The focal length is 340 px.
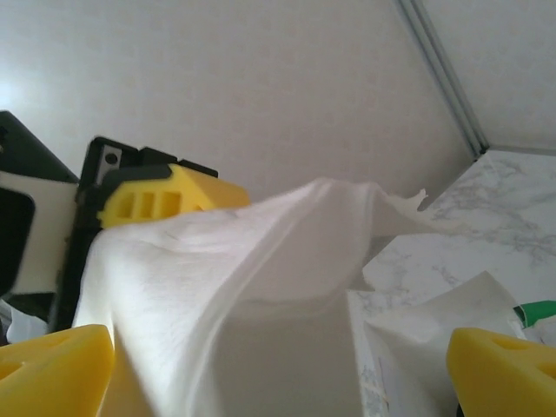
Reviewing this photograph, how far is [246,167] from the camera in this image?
2.324ft

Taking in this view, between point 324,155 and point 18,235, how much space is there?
0.67 meters

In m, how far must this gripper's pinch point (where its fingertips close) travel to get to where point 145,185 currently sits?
0.08

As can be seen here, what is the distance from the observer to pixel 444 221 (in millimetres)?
730

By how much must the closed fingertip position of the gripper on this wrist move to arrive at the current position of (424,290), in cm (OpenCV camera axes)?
(27.0, 11.2, 53.9)

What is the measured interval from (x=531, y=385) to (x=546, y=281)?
0.57 meters

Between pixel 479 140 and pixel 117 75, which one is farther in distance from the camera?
pixel 479 140

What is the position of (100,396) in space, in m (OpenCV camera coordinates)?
(-0.046, 0.048, 0.088)

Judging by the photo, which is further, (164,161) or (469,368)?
(164,161)

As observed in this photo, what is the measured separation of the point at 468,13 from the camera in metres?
0.63

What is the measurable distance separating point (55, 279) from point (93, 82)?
45.6cm

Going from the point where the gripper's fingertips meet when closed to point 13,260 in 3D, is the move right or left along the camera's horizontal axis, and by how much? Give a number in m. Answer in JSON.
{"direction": "left", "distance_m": 0.102}

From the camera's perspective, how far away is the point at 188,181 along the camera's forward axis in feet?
0.40

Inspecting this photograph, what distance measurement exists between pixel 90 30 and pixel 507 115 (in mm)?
804

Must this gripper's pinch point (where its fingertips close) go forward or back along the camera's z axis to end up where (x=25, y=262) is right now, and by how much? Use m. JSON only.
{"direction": "forward", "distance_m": 0.041}

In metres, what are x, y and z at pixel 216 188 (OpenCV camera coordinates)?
(-0.022, -0.008, 0.125)

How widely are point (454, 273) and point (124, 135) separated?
1.991 feet

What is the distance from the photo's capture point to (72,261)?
0.473 ft

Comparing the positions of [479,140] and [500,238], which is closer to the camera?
[500,238]

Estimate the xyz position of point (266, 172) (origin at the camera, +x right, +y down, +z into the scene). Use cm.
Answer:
(-2.5, -8.2, 72.5)

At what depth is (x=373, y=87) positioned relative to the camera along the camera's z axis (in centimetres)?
75.2

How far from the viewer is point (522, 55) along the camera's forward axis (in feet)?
2.00

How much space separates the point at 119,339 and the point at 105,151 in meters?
0.11

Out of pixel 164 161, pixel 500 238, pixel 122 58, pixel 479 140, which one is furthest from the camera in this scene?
pixel 479 140

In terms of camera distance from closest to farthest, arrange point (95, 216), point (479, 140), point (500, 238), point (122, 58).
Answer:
point (95, 216) → point (122, 58) → point (500, 238) → point (479, 140)

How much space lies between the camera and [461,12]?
644 millimetres

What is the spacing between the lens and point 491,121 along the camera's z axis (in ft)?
2.58
